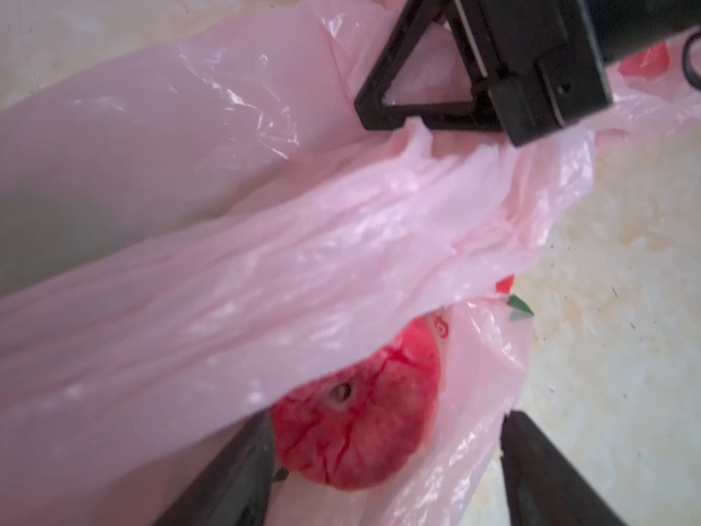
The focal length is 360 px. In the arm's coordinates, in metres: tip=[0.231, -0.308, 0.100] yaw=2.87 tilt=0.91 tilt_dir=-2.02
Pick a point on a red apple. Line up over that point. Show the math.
Red apple: pixel (356, 423)
Where the gripper would land: (363, 426)
Gap right in the picture ≈ -0.001 m
Gap up in the picture ≈ 0.001 m
Picture right, in the arm's axes = (cos(yaw), sin(yaw)) = (cos(2.87), sin(2.87)) = (-0.963, 0.268)
Picture up, in the arm's axes = (-sin(yaw), cos(yaw)) = (-0.268, -0.963)
Move = gap right * picture right + gap up * picture up = -0.001 * (-0.963, 0.268) + 0.001 * (-0.268, -0.963) = (0.001, -0.001) m
Target = tip + move = (0.231, -0.308) + (0.001, -0.001) = (0.232, -0.309) m
Distance to move = sqrt(0.001^2 + (-0.001)^2) = 0.001 m
Already lined up (within 0.02 m)? 0.001 < 0.02, so yes
